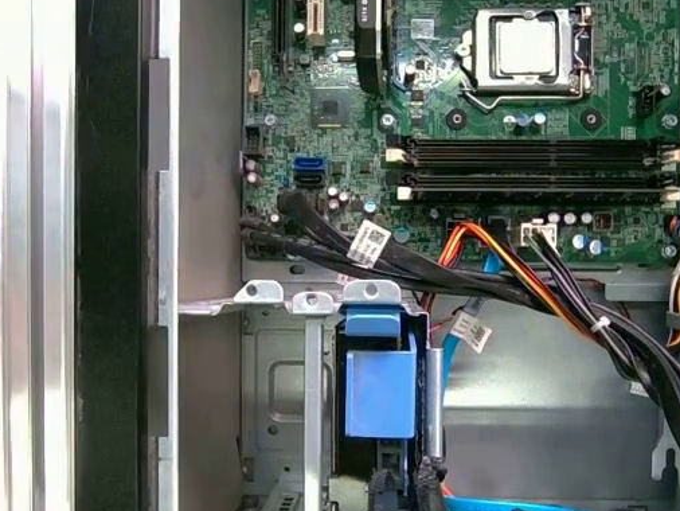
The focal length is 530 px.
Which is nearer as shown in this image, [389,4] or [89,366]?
[89,366]

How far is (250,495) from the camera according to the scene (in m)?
0.306

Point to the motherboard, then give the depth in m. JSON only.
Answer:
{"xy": [477, 90], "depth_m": 0.296}

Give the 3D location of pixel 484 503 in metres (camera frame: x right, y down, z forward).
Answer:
(0.055, 0.095, 0.196)

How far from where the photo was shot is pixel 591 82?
0.292m

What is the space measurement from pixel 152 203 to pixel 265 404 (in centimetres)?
19.0

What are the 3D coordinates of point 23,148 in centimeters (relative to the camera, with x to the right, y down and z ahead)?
(-19.5, -6.6, 34.1)

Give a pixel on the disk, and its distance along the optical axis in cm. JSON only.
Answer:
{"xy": [380, 390], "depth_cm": 15.8}

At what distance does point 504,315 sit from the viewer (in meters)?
0.308

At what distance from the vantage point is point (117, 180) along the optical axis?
15.0 cm

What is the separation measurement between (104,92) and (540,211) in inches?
8.71

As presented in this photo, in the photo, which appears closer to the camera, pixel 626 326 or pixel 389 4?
pixel 626 326

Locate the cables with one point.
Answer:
(585, 322)

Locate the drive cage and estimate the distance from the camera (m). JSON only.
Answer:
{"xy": [315, 414], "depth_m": 0.162}

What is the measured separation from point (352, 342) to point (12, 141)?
0.291 meters

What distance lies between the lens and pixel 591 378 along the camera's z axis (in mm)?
302

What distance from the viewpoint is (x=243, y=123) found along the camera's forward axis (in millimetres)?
309

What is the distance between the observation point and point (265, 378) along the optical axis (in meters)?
0.314

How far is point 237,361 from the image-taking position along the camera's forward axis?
1.000ft

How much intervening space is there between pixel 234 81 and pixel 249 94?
0.014 metres

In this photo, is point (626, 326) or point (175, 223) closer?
point (175, 223)
